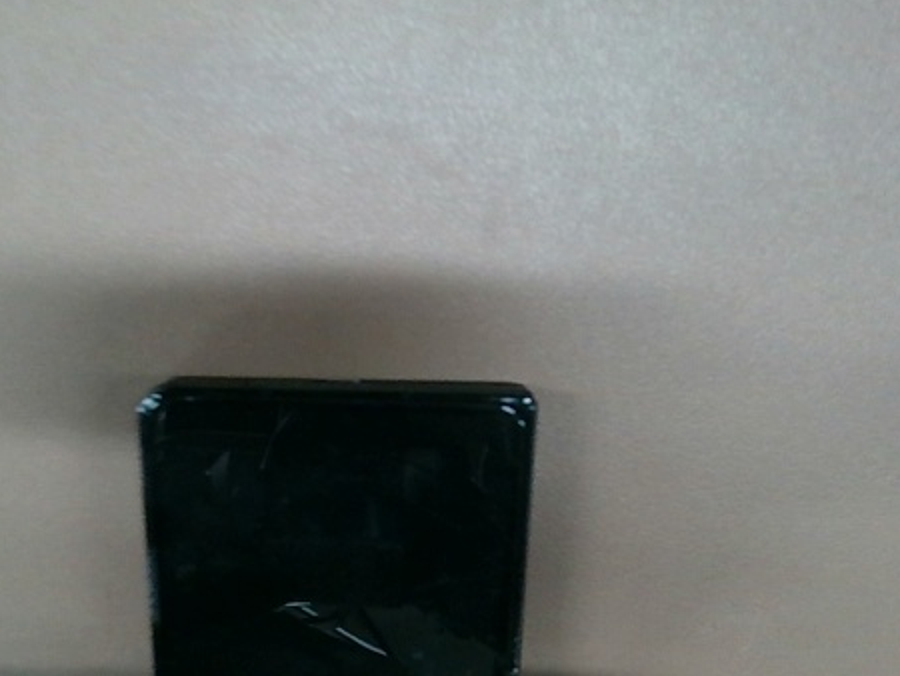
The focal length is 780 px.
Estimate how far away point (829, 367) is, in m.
0.139
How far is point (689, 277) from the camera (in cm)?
13.5
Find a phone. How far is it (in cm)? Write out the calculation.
Location: (337, 615)
Endpoints: (153, 646), (519, 646)
Span in the image = 519 - 153 = 366 px
Actual span ≈ 6.9 cm
Depth = focal length * actual span / span in the image = 780 * 6.9 / 366 = 14.7 cm
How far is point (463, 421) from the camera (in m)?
0.133
